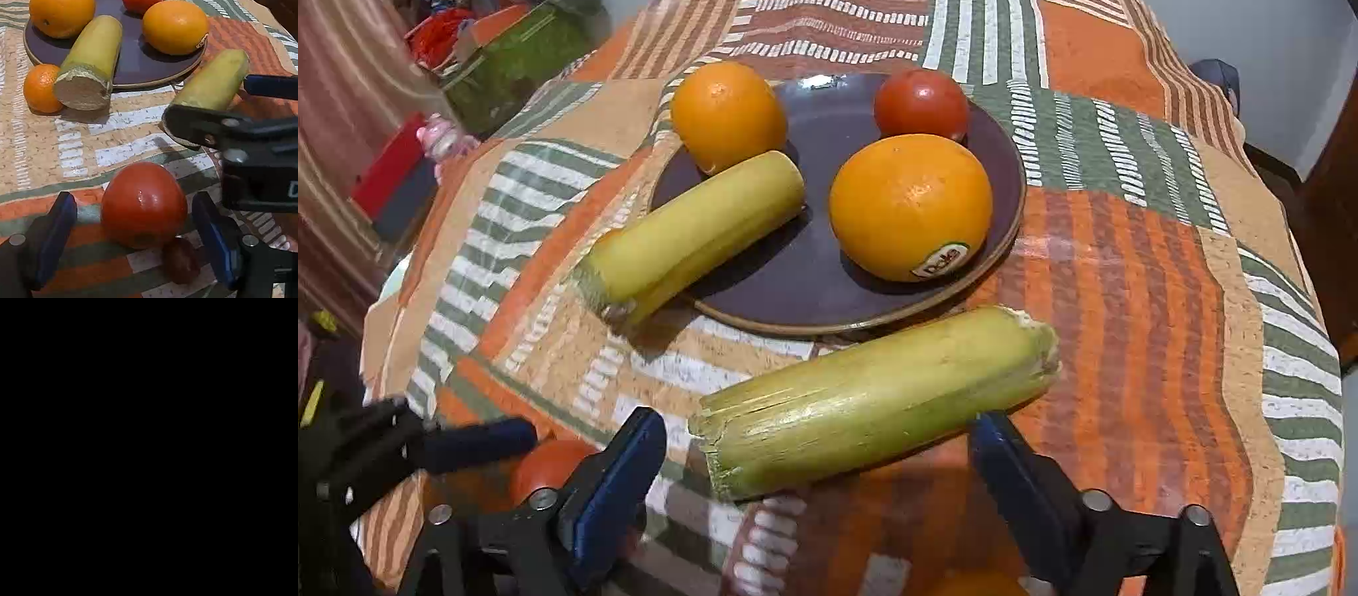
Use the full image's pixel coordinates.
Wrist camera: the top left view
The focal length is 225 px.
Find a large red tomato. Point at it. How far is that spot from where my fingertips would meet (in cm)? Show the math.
Where the fingertips would meet: pixel (134, 196), depth ~ 13.1 cm
Large red tomato: pixel (145, 204), depth ~ 9.6 cm
Ahead = object depth - fingertip depth = 9.6 - 13.1 = -3.5 cm
Right of the fingertips ~ 0.5 cm
Down from the fingertips ~ -0.5 cm
Straight-line distance = sqrt(ahead**2 + right**2 + down**2) = sqrt((-3.5)**2 + 0.5**2 + (-0.5)**2) = 3.6 cm
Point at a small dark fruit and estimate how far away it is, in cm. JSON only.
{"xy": [181, 260], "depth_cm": 10.1}
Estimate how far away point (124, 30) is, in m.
0.224
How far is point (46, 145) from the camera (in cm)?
14.7
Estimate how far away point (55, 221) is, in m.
0.082
